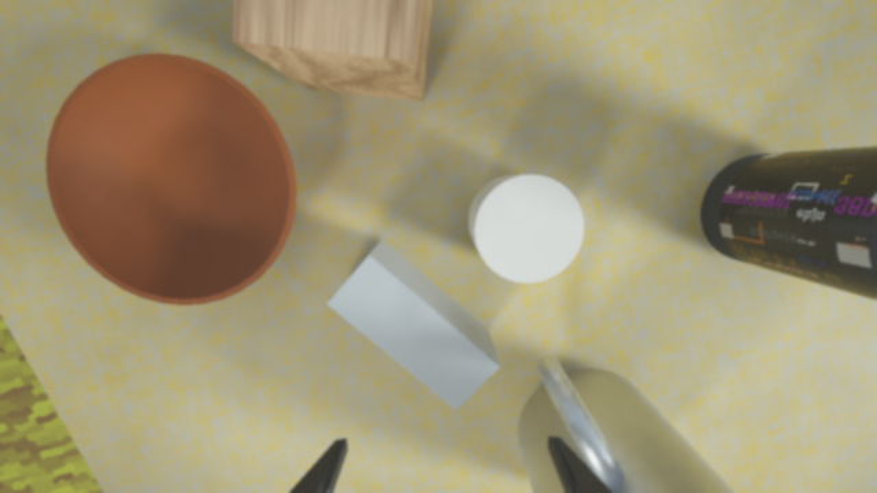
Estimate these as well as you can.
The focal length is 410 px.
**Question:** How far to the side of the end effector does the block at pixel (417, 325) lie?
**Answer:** 13 mm to the left

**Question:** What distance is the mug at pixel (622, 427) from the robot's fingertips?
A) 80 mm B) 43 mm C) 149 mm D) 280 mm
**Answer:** A

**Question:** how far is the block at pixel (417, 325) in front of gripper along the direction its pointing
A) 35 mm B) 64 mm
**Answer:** A

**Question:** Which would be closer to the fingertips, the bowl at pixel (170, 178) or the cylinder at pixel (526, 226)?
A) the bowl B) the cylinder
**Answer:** B

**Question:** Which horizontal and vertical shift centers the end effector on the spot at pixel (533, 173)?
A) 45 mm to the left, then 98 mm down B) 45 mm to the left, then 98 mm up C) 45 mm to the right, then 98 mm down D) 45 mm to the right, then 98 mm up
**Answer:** D

